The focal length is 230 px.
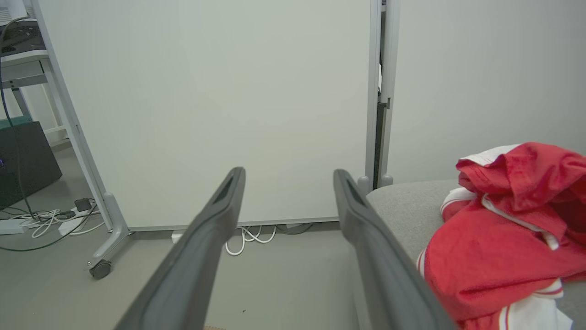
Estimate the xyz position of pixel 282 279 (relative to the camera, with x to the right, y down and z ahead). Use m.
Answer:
(-0.024, 0.366, 0.706)

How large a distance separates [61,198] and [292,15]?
1.851m

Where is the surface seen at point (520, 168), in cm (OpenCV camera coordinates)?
(26.1, 0.5, 24.1)

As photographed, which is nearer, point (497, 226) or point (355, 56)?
point (497, 226)

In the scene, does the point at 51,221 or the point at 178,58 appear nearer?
the point at 178,58

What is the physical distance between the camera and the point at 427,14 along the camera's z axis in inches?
22.93

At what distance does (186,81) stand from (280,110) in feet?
0.978

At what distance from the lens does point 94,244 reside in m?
0.942

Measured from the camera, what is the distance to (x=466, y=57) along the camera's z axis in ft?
2.030

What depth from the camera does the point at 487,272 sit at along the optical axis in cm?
20.7

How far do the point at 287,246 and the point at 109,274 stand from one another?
25.32 inches

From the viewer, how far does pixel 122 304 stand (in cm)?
65.6

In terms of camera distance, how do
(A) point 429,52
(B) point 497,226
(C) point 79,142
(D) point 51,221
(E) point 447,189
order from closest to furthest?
1. (B) point 497,226
2. (E) point 447,189
3. (A) point 429,52
4. (C) point 79,142
5. (D) point 51,221

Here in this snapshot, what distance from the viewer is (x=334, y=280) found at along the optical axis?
686mm

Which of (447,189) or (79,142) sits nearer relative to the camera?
(447,189)

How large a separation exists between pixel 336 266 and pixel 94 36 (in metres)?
1.028

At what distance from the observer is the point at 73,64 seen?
667mm

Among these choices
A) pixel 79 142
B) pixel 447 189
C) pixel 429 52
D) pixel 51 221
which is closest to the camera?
pixel 447 189

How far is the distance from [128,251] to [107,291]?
192 mm

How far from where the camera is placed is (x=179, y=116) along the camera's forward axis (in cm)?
72.0

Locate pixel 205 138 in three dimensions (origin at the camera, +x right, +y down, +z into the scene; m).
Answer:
(-0.280, -0.086, 0.744)

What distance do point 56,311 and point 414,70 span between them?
1.310 metres

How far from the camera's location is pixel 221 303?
0.647 meters
